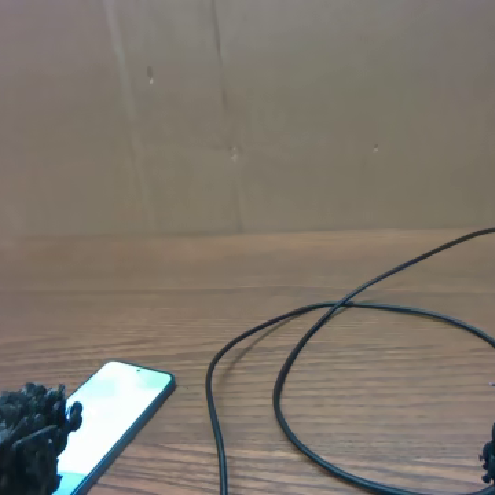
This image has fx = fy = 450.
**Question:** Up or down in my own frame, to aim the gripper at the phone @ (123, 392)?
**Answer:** Down.

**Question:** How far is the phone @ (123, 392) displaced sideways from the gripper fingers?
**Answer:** 13.4cm left.

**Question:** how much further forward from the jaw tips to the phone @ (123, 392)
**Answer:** 20.8cm.

